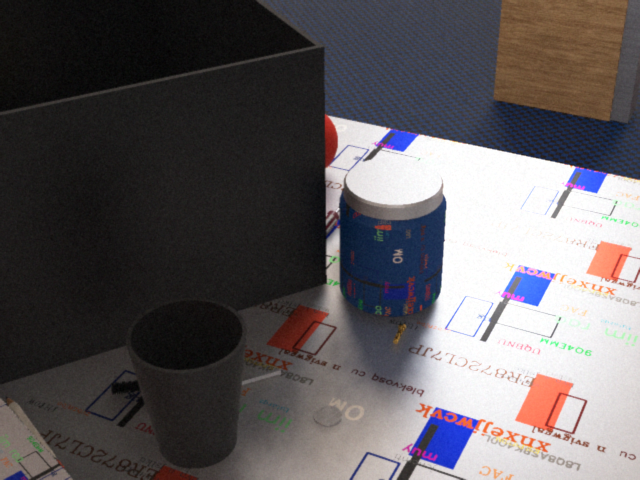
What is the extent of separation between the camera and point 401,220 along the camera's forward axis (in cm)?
80.6

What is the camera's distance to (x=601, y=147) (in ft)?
9.05

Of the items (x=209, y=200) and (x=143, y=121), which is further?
(x=209, y=200)

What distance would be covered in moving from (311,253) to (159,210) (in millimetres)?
151

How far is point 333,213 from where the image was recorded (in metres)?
0.97

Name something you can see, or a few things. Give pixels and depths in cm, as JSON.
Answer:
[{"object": "jar", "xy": [392, 236], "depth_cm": 80.8}]

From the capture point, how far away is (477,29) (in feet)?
11.39

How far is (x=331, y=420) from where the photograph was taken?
0.75 m

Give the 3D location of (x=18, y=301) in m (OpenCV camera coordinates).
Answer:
(-0.224, 0.046, 0.765)

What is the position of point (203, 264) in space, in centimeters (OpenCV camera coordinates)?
(-9.3, 2.0, 82.8)

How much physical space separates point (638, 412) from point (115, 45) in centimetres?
67.9

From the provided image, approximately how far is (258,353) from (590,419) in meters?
0.26

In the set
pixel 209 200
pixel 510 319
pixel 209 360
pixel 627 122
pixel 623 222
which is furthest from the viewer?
pixel 627 122

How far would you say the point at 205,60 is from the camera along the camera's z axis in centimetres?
102.2

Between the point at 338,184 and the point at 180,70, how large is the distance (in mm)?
218

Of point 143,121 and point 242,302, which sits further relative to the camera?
point 242,302

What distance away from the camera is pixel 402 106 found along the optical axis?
9.786 ft

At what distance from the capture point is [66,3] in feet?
3.54
